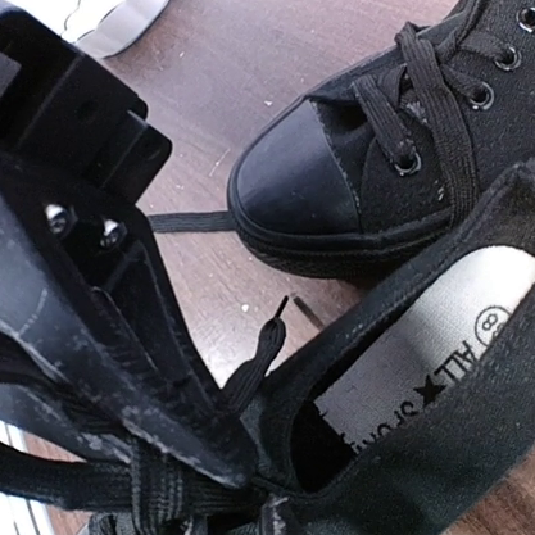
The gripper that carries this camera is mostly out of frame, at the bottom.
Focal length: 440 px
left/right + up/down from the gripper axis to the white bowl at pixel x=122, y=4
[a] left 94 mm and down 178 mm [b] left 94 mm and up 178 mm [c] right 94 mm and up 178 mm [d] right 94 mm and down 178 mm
b
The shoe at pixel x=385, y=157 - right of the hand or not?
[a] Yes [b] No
a
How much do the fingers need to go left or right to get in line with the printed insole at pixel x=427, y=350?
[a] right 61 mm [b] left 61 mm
a
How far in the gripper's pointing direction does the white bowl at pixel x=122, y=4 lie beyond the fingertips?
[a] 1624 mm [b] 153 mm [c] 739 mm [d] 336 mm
d
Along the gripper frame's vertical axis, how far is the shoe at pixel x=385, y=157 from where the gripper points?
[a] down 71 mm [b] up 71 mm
b
